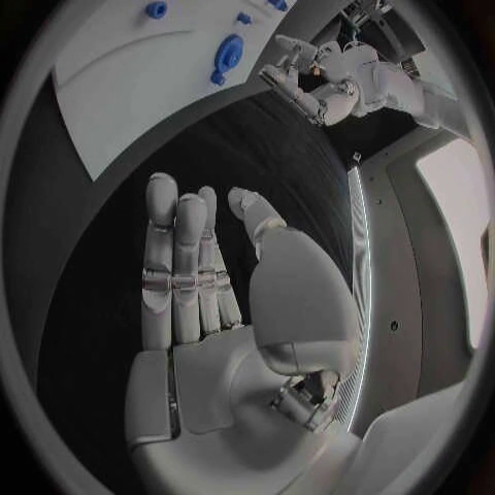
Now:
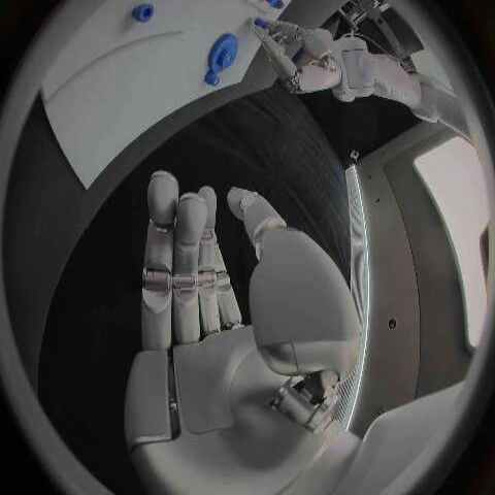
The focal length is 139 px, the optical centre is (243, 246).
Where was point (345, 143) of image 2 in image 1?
[348, 145]
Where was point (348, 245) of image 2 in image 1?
[349, 246]
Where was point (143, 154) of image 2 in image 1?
[148, 151]
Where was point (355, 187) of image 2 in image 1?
[357, 187]
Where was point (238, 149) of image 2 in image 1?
[241, 149]
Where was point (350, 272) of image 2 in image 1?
[352, 273]
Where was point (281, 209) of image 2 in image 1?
[281, 209]
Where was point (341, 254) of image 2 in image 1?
[343, 254]
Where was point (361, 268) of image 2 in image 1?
[363, 269]
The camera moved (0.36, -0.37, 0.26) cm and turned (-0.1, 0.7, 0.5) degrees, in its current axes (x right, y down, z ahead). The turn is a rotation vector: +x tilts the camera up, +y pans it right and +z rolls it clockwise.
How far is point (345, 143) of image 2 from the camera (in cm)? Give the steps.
Match in image 1: (348, 145)
Lens distortion: too large to triangulate
Depth by eye ≈ 194.7 cm
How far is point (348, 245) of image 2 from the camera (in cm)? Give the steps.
Match in image 1: (349, 246)
Lens distortion: too large to triangulate
Depth by eye ≈ 159.0 cm
